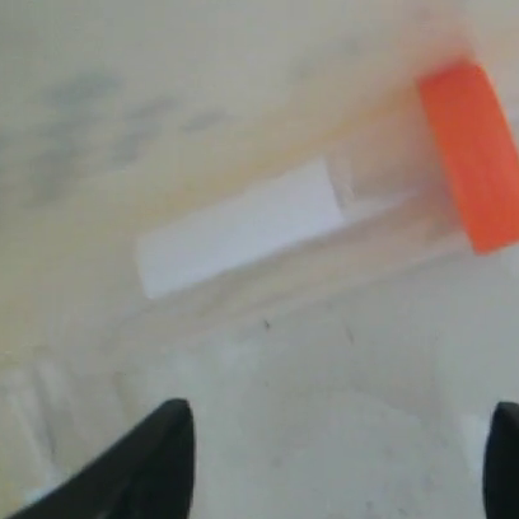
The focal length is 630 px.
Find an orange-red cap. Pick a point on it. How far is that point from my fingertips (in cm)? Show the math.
Where the fingertips would meet: pixel (343, 444), depth ≈ 12.0 cm
Orange-red cap: pixel (463, 108), depth ≈ 11.0 cm
Ahead = object depth − fingertip depth = 11.0 − 12.0 = -1.0 cm
Right of the fingertips ≈ 2.1 cm
Down from the fingertips ≈ -6.1 cm
Straight-line distance = √(ahead² + right² + down²) = √((-1.0)² + 2.1² + (-6.1)²) = 6.5 cm
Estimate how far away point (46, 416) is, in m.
0.156
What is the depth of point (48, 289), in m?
0.149
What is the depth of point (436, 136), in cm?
11.1
